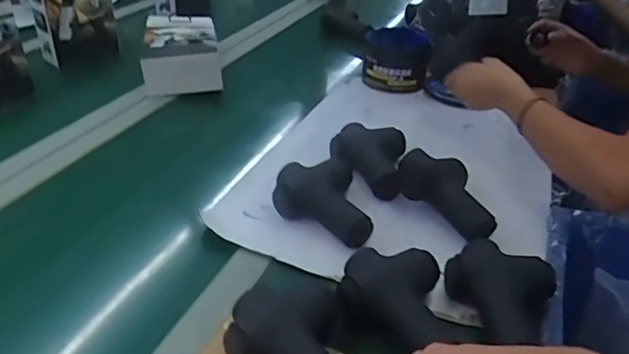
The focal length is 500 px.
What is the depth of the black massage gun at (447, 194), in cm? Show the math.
Endpoints: (402, 158), (496, 225)
Real size ≈ 15.0 cm
Size in the image = √((496 − 402)² + (225 − 158)²) = 115 px
Distance = focal length × real size ÷ size in the image = 500 × 15.0 ÷ 115 = 65.2 cm
